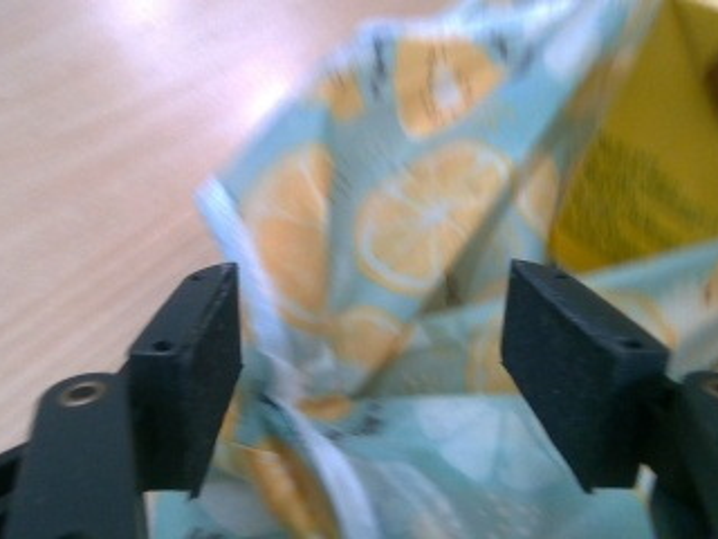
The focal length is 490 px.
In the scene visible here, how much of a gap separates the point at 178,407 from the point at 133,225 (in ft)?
0.566

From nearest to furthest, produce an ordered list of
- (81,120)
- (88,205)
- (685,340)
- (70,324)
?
(685,340)
(70,324)
(88,205)
(81,120)

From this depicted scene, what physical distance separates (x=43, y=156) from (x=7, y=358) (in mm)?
122

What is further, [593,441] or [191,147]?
[191,147]

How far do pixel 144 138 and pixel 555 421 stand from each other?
0.801 feet

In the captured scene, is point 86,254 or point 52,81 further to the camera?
point 52,81

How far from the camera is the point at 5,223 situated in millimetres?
219

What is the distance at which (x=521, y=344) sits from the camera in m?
0.098

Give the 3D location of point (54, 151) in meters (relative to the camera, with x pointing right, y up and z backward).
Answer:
(-0.163, 0.063, -0.249)

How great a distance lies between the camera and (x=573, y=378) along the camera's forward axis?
0.082 m

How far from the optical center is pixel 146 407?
68 mm

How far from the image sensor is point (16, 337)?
183mm

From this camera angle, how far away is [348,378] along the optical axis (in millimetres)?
152

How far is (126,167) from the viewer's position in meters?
0.241

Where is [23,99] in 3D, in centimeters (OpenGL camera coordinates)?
(-20.2, 10.2, -27.7)

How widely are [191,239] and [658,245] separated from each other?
0.597ft

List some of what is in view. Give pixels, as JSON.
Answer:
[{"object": "cloth", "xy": [387, 259]}]

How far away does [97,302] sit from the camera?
19.3 centimetres
